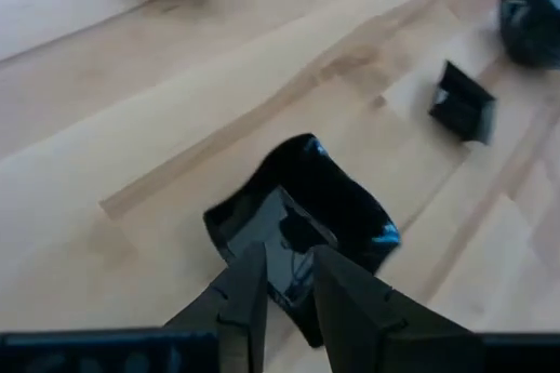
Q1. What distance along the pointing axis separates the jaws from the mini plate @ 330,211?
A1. roughly 9.9 cm

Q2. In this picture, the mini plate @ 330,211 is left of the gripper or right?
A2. right

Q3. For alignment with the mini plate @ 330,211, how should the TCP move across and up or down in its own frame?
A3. right by 3.0 cm, down by 2.4 cm

